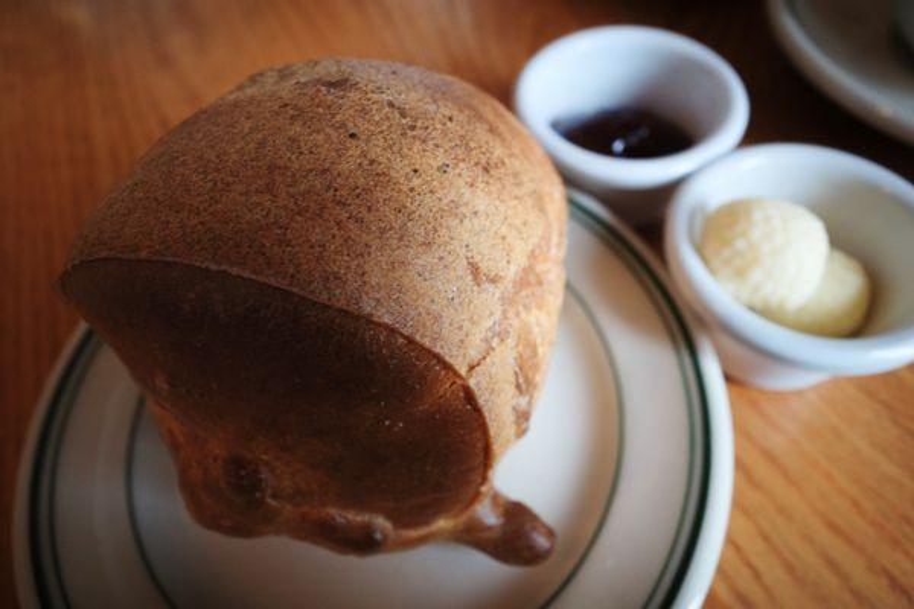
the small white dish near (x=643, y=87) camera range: 11 inches
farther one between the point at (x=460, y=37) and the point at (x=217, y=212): the point at (x=460, y=37)
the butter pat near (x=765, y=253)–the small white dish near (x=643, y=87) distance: 3 inches
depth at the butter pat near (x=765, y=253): 8 inches
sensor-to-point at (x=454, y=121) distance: 7 inches
